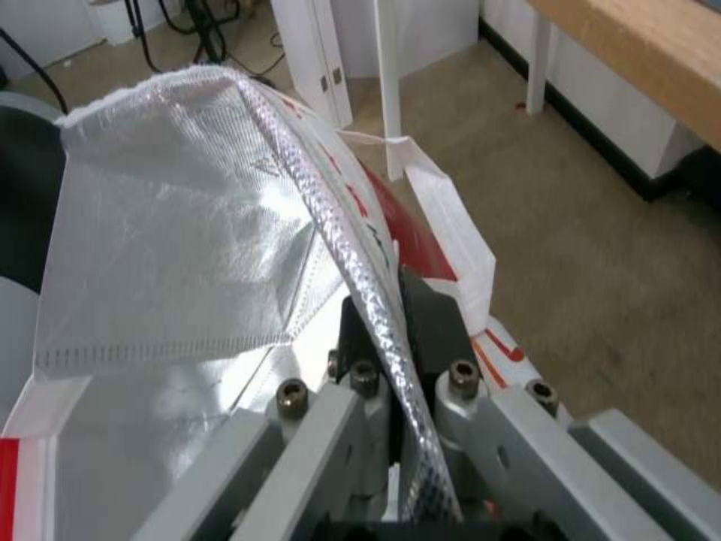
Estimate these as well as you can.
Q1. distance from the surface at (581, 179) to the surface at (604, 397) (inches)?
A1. 20.6

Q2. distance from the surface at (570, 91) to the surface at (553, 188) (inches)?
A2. 10.9

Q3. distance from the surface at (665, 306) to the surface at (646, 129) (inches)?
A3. 14.0

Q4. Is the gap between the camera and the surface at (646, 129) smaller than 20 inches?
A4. No.

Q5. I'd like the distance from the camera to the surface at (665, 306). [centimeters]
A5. 84.3

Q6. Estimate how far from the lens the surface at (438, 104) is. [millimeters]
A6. 1392

